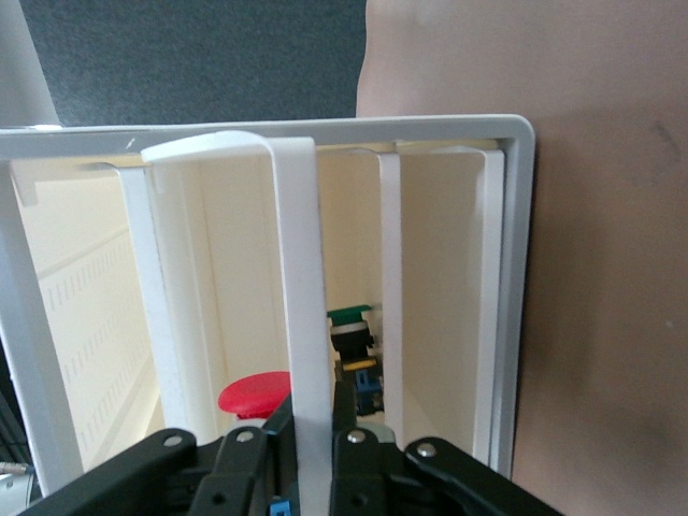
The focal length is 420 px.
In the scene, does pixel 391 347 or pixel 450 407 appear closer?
pixel 391 347

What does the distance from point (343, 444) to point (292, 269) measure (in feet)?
0.171

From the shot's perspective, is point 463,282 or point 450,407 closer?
point 463,282

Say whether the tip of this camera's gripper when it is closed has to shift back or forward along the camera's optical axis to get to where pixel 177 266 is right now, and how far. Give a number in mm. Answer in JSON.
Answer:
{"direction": "forward", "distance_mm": 66}

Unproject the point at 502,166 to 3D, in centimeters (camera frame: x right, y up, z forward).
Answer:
(9.2, 5.7, 24.7)

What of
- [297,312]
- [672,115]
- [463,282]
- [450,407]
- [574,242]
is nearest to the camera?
[297,312]

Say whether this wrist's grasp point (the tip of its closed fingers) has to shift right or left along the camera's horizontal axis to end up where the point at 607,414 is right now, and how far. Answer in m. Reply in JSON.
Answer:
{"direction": "right", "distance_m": 0.142}

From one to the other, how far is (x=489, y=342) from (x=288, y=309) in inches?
7.49

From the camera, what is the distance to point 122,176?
20.4 centimetres

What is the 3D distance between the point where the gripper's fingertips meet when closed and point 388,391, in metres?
0.113

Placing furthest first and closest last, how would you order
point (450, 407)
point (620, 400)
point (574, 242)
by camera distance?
point (450, 407), point (574, 242), point (620, 400)

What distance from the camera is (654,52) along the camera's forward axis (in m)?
0.172

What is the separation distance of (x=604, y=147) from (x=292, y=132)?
6.00 inches

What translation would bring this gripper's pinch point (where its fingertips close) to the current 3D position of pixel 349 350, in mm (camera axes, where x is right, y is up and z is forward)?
(12, -1, 134)

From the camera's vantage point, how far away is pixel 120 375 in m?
0.330

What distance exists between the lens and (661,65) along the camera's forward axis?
0.556 ft

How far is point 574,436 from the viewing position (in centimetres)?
23.3

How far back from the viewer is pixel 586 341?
22.0 centimetres

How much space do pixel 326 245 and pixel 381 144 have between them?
3.74 inches

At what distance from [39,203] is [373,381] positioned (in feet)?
0.750

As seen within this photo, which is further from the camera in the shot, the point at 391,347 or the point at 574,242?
the point at 391,347

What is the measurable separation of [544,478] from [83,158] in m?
0.318

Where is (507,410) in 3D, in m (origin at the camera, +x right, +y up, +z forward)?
(0.110, -0.101, 0.284)

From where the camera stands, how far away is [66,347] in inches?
9.48

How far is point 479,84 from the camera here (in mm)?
303

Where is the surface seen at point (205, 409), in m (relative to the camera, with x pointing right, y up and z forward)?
(-0.088, -0.091, 0.259)

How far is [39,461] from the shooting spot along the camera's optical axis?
0.732 ft
